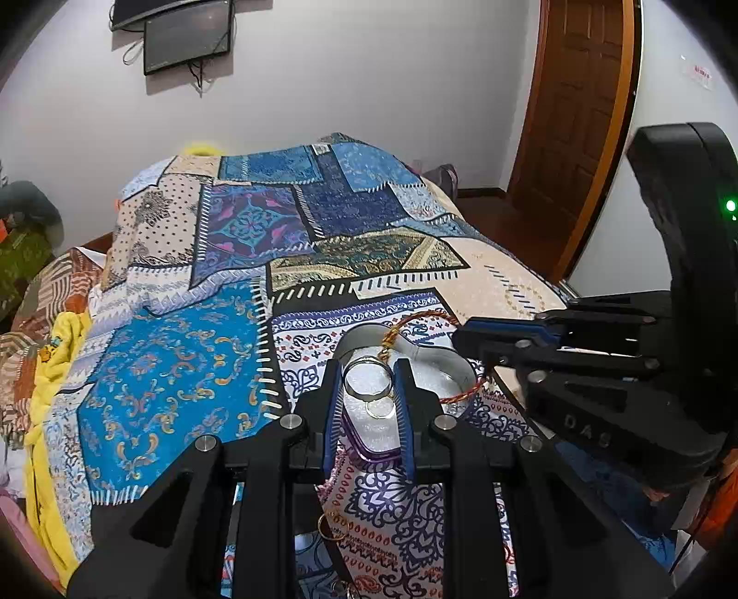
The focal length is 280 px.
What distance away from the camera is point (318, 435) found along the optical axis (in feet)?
0.248

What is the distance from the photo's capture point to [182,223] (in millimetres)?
421

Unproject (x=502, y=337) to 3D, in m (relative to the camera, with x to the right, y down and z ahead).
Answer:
(0.064, 0.019, 0.125)

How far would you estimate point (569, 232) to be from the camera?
147.2cm

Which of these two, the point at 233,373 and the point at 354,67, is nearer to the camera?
the point at 233,373

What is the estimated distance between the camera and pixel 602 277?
0.901 m

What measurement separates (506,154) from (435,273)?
2091 millimetres

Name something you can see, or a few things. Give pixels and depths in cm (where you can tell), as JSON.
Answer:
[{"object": "red bangle", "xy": [466, 392]}, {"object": "silver bangle", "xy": [369, 381]}, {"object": "small gold ring", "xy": [381, 409]}, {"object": "gold earring", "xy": [330, 525], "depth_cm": 13.2}, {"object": "wooden door", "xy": [572, 115], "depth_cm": 115.9}, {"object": "purple-rimmed jewelry tray", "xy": [374, 454], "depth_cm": 13.5}]

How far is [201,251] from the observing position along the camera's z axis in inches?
15.90

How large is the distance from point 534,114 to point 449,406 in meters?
2.139

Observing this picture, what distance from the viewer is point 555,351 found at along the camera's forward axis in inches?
3.79

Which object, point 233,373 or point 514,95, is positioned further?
point 514,95

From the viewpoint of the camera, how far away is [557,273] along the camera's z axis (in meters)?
1.108

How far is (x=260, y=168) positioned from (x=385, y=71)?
1039 mm

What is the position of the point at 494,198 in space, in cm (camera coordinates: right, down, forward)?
(97.2, -77.2, 197.4)

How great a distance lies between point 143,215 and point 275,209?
0.261 meters

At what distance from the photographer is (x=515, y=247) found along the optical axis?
1.559 m

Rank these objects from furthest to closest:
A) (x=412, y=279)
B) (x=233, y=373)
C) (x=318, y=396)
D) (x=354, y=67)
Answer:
(x=354, y=67) > (x=412, y=279) > (x=233, y=373) > (x=318, y=396)
